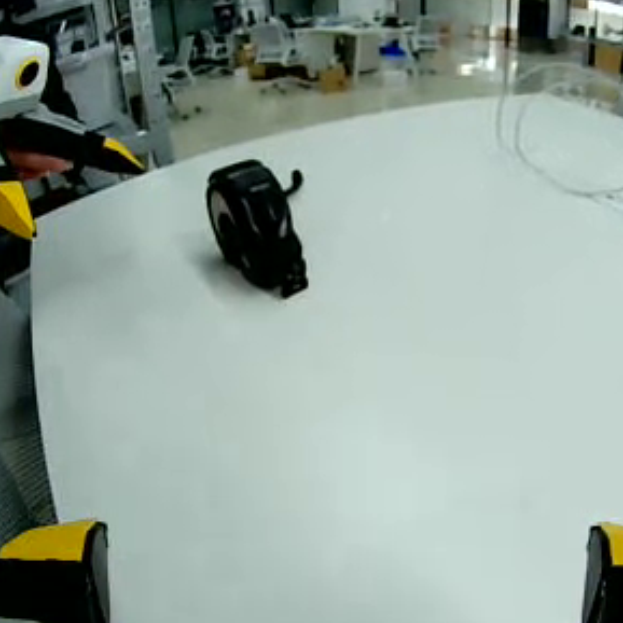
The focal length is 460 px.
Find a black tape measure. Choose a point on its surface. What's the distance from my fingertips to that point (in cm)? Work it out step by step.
Where the fingertips would meet: at (363, 510), depth: about 12.5 cm
Black tape measure: at (248, 208), depth: about 31.5 cm
Ahead = object depth - fingertip depth = 31.5 - 12.5 = 19.0 cm
Right of the fingertips: about -7.6 cm
Down from the fingertips: about -12.9 cm
Distance = sqrt(ahead^2 + right^2 + down^2) = sqrt(19.0^2 + (-7.6)^2 + (-12.9)^2) = 24.2 cm
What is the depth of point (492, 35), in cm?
478.2
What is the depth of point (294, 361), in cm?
27.6
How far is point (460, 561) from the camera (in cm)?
17.1
